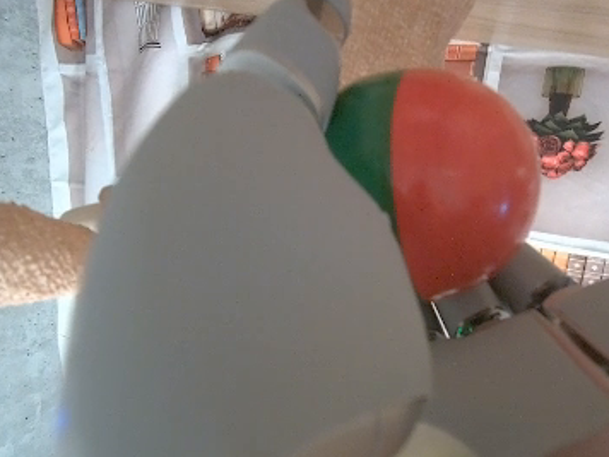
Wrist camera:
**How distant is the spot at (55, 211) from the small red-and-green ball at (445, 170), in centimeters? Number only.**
101

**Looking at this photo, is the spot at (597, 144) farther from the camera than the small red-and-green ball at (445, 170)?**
yep

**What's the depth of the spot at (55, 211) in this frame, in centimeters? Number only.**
92

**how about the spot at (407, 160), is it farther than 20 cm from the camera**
nope

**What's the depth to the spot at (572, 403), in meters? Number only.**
0.05

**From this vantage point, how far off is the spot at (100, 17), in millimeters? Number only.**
749

